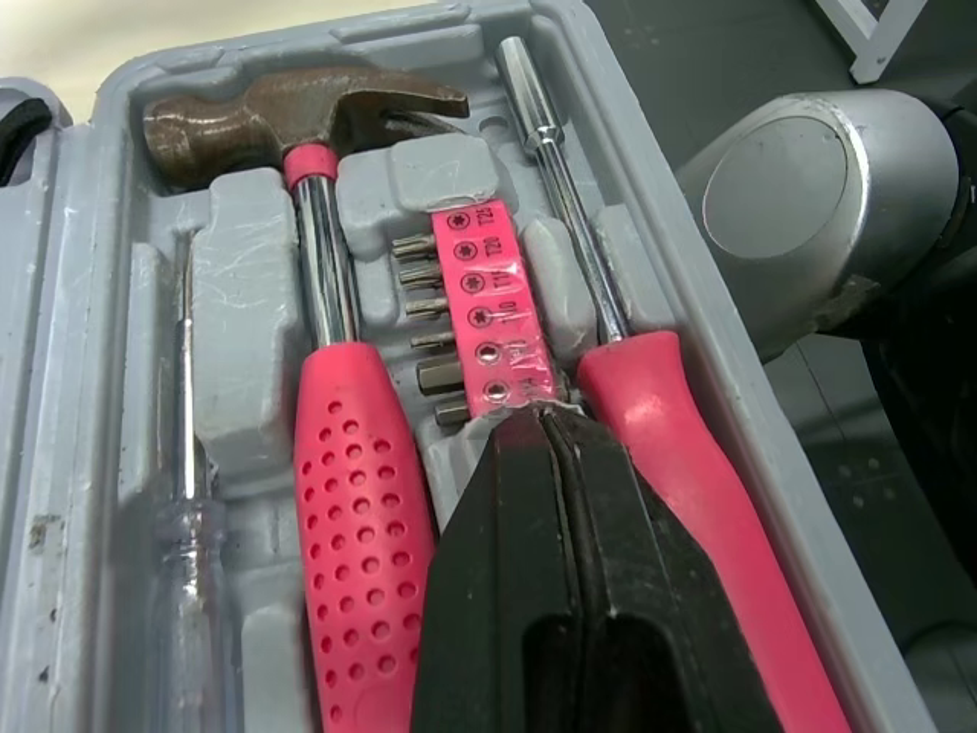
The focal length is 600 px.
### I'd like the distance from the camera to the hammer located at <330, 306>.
Around 11.0 cm.

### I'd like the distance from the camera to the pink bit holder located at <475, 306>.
Around 10.6 cm.

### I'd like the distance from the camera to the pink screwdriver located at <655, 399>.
Around 9.2 cm.

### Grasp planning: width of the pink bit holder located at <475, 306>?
Around 1.5 cm.

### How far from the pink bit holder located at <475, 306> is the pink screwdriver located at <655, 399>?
Around 3.5 cm.

